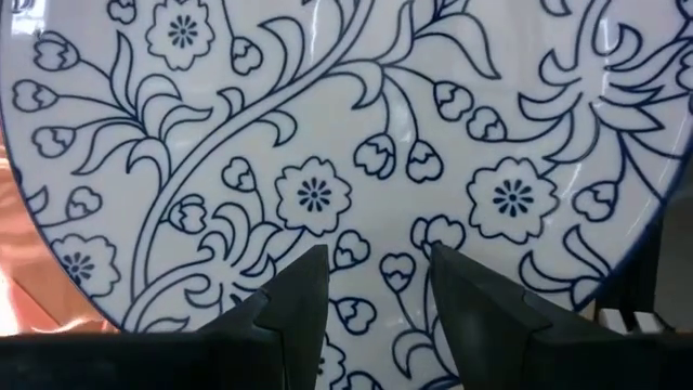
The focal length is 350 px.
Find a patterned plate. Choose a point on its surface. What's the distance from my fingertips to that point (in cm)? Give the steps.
Where the fingertips would meet: at (382, 259), depth ≈ 11.0 cm
Patterned plate: at (324, 141), depth ≈ 11.2 cm
Ahead = object depth − fingertip depth = 11.2 − 11.0 = 0.2 cm
Right of the fingertips ≈ -1.8 cm
Down from the fingertips ≈ -3.7 cm
Straight-line distance = √(ahead² + right² + down²) = √(0.2² + (-1.8)² + (-3.7)²) = 4.1 cm
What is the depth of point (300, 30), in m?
0.115
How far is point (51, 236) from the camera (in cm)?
12.1
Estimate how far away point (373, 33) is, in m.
0.111
